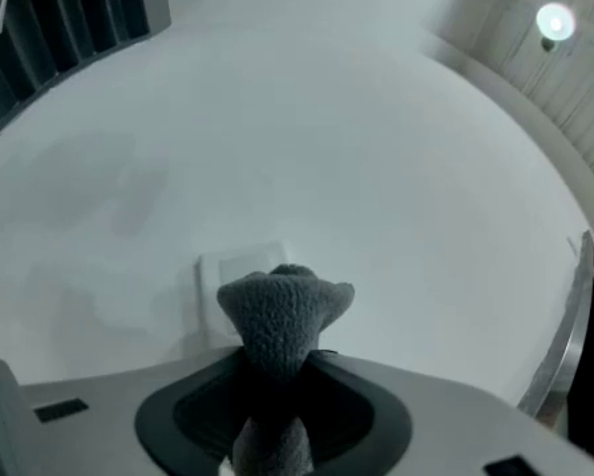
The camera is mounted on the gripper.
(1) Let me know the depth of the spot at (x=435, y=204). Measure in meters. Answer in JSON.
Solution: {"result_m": 0.269}
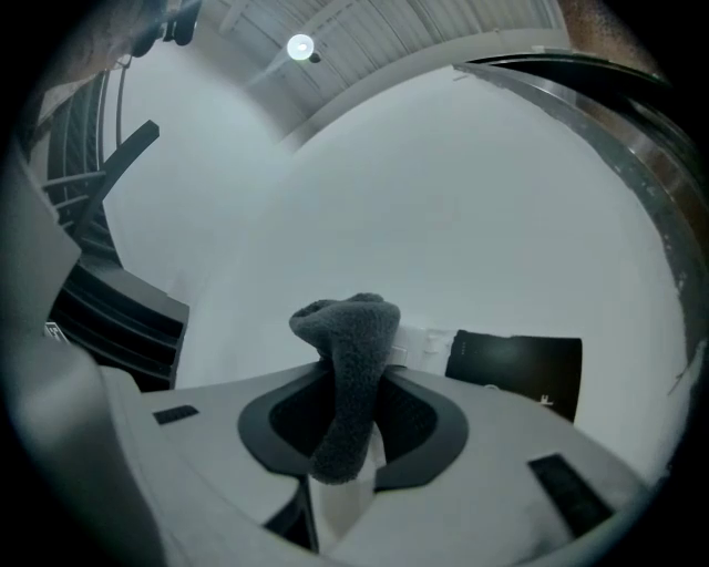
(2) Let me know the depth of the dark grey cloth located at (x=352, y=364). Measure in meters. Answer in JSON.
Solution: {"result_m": 0.079}
